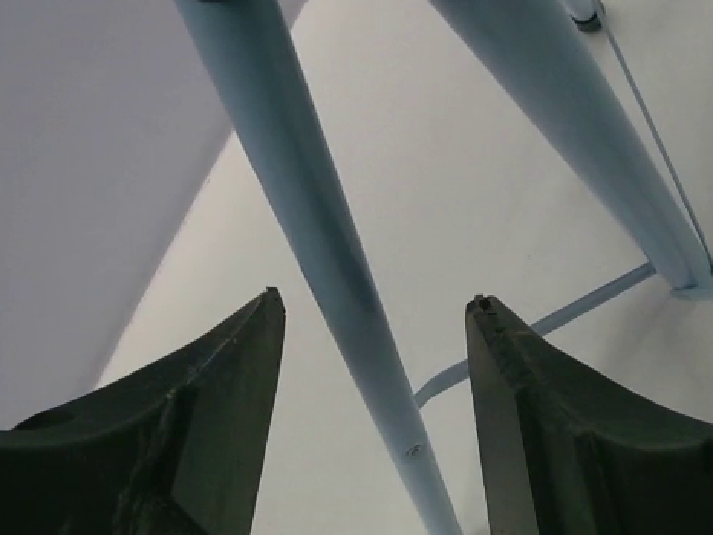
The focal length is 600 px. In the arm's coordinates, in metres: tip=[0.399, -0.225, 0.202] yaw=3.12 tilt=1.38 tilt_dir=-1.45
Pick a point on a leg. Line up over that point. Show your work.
Leg: pixel (240, 37)
Going straight down, the gripper lands at: (609, 414)
Error right in the picture ≈ 0.033 m (as if seen from straight overhead; perspective puts the point's pixel left of the landing spot)
Error up in the picture ≈ 0.013 m
Picture right, in the arm's axes = (cos(yaw), sin(yaw)) = (cos(3.12), sin(3.12)) = (-1.000, 0.022)
Picture up, in the arm's axes = (-sin(yaw), cos(yaw)) = (-0.022, -1.000)
Move = error right × picture right + error up × picture up = 0.033 × (-1.000, 0.022) + 0.013 × (-0.022, -1.000) = (-0.033, -0.012) m
Target = tip + move = (0.399, -0.225) + (-0.033, -0.012) = (0.366, -0.237) m
Distance to move = √((-0.033)² + (-0.012)²) = 0.035 m
Lined up already (within 0.02 m)? 0.035 ≥ 0.02, so no
